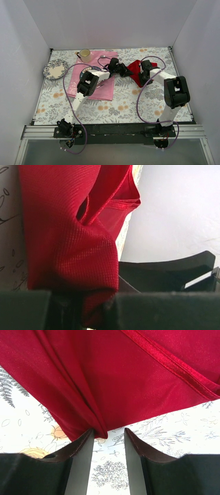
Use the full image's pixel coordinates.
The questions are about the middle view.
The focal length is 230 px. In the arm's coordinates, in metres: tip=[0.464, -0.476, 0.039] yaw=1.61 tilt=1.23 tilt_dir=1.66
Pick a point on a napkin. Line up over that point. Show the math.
Napkin: pixel (69, 197)
Where the gripper would land: (65, 244)
Offset right in the picture ≈ -0.029 m
Offset up in the picture ≈ 0.071 m
Picture right, in the arm's axes = (cos(yaw), sin(yaw)) = (cos(1.61), sin(1.61)) = (-0.039, 0.999)
Picture up, in the arm's axes = (-sin(yaw), cos(yaw)) = (-0.999, -0.039)
Move = offset right · picture right + offset up · picture up = -0.029 · (-0.039, 0.999) + 0.071 · (-0.999, -0.039) = (-0.070, -0.032) m
Goal = tip + move = (0.464, -0.476) + (-0.070, -0.032) = (0.394, -0.508) m
Distance to move = √((-0.070)² + (-0.032)²) = 0.077 m
Lined up before moving (within 0.02 m)? 0.077 ≥ 0.02, so no
